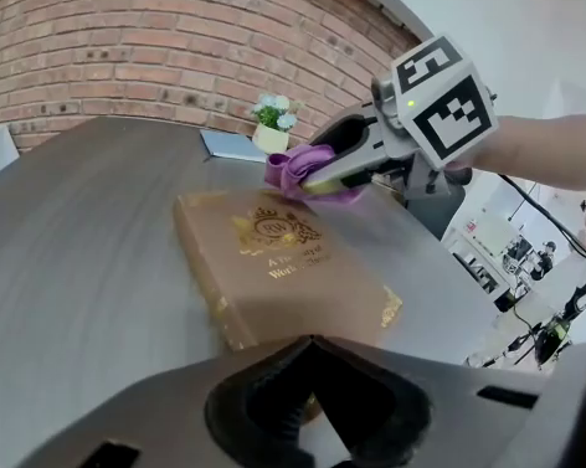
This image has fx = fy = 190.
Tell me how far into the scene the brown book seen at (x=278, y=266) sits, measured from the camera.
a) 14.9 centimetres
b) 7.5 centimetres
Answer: a)
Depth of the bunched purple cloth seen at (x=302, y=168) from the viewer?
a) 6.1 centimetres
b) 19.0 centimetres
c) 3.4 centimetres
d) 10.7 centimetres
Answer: b)
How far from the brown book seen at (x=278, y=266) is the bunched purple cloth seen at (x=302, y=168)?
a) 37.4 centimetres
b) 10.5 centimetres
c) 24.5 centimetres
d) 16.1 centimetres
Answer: b)
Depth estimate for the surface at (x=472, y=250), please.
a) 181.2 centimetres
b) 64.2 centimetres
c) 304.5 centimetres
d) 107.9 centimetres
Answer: d)
